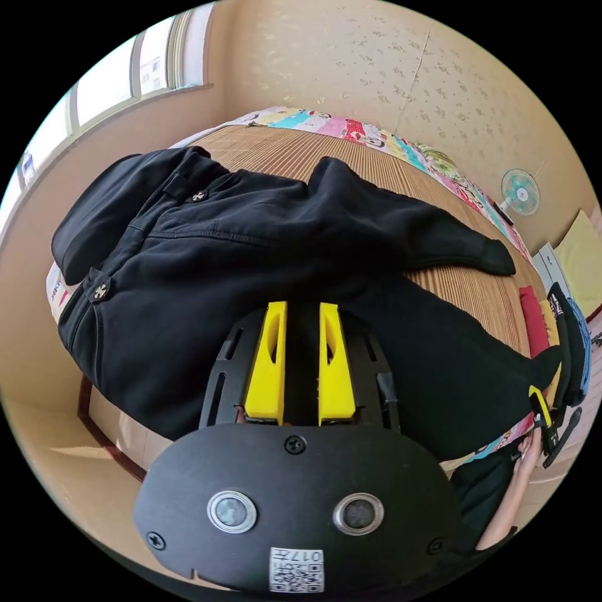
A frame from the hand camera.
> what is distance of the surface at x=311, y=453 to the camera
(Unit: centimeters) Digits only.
4.3
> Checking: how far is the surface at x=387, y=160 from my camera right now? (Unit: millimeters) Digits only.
465
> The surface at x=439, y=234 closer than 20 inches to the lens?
yes
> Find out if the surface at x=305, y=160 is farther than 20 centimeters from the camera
yes
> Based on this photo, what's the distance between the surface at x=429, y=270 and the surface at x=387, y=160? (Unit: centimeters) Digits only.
53.1
